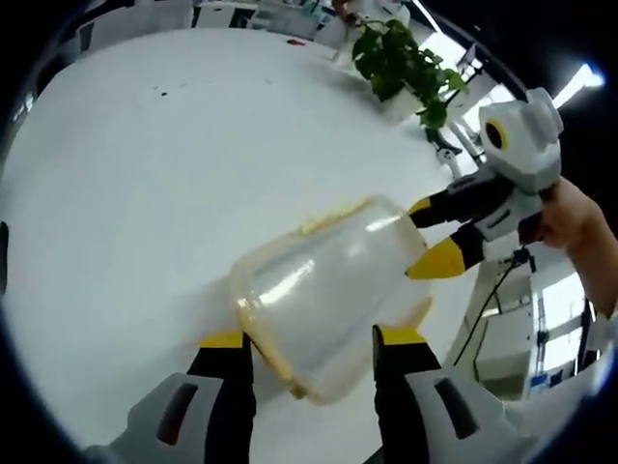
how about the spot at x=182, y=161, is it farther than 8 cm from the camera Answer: yes
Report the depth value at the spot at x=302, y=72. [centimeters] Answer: Approximately 42.5 cm.
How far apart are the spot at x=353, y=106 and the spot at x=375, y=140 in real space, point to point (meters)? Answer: It comes to 0.128 m.
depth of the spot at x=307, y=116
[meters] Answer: 0.323 m.
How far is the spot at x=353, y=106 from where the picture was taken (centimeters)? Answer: Roughly 43.9 cm from the viewpoint.
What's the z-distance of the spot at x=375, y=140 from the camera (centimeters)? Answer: The spot at x=375, y=140 sits about 39.9 cm away.
